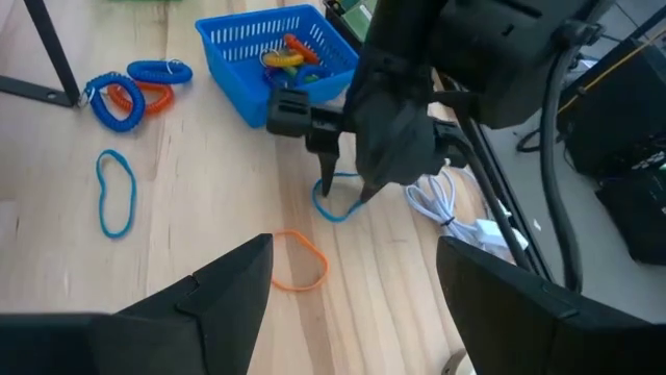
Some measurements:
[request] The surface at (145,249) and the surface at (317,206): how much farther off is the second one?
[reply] I'd say 73 millimetres.
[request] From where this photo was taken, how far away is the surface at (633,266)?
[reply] Maybe 1829 millimetres.
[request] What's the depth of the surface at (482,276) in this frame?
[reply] It's 80 millimetres away.
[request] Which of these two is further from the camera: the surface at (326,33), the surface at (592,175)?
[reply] The surface at (592,175) lies farther out.
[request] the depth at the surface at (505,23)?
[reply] The camera is 181 millimetres from the surface at (505,23).
